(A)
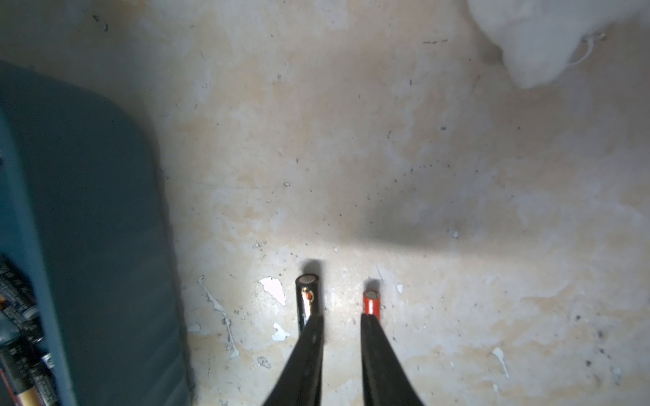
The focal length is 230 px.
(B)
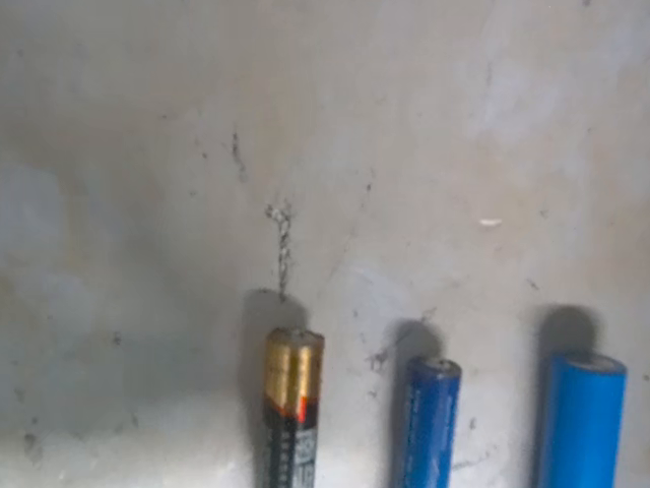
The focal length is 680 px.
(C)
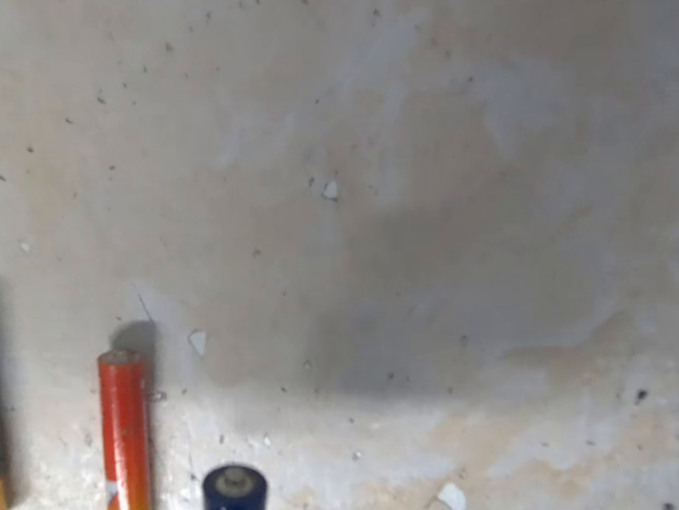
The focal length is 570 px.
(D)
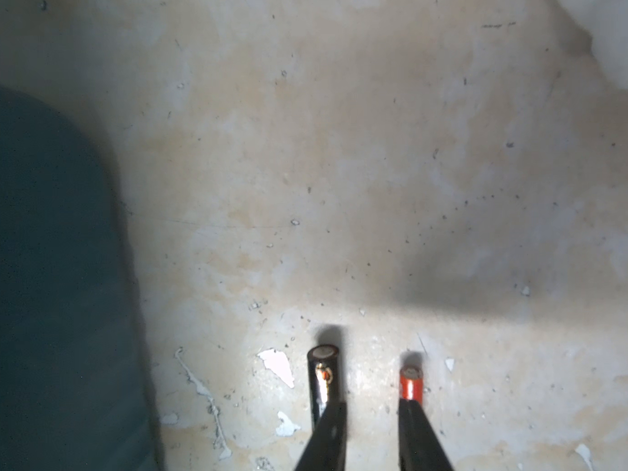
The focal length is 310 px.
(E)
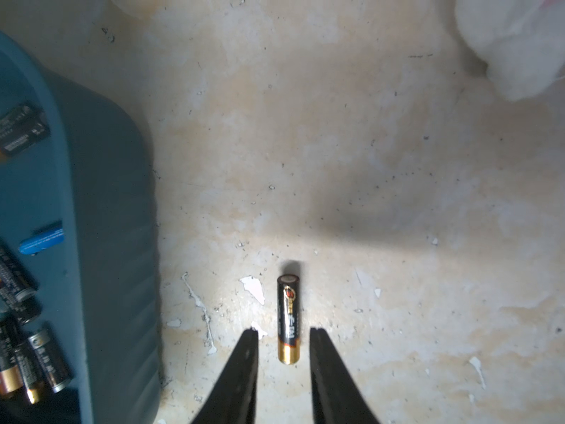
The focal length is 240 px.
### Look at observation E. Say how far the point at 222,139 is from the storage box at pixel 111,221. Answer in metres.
Around 0.074 m.

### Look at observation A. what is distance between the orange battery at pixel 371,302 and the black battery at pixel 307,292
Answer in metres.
0.036 m or so.

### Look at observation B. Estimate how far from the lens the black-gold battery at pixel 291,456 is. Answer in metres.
It's 0.120 m away.

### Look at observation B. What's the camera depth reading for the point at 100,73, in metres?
About 0.115 m.

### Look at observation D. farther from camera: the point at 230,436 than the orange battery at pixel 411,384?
yep

